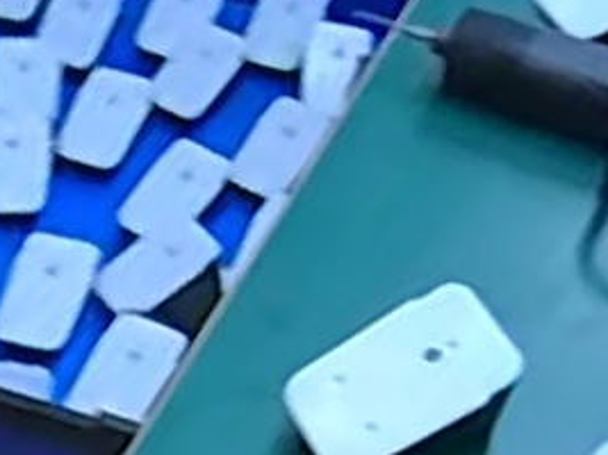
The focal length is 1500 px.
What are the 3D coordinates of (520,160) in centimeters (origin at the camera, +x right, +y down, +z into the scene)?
(8.6, -2.7, 59.2)

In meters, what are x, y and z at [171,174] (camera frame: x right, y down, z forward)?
(-0.082, -0.033, 0.940)

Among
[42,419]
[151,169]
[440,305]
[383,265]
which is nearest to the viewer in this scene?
[440,305]

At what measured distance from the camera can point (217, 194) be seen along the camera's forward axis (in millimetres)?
931

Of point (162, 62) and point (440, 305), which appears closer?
point (440, 305)

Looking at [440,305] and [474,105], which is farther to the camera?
[474,105]

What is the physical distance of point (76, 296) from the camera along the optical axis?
0.878 metres

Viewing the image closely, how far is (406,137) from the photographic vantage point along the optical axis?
2.003 ft

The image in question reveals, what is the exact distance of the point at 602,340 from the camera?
0.534 meters

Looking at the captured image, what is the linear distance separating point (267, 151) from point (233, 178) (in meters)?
0.028

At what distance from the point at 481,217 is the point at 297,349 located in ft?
0.341

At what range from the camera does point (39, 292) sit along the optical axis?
873 millimetres

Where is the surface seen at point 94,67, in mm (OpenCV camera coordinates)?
(-137, -105, 1001)

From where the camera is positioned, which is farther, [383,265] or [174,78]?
[174,78]

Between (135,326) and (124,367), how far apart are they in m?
0.030

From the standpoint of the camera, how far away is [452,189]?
588 mm

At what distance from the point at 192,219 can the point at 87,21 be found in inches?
8.14

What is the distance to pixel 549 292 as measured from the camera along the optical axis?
55.1cm

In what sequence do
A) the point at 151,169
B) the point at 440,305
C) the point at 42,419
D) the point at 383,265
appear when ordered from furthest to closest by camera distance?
the point at 151,169 → the point at 42,419 → the point at 383,265 → the point at 440,305

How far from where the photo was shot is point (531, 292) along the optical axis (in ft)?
1.808

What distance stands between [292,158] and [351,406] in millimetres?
493

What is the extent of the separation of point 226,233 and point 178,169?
0.206 ft

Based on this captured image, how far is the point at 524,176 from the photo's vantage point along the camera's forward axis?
58.7 cm
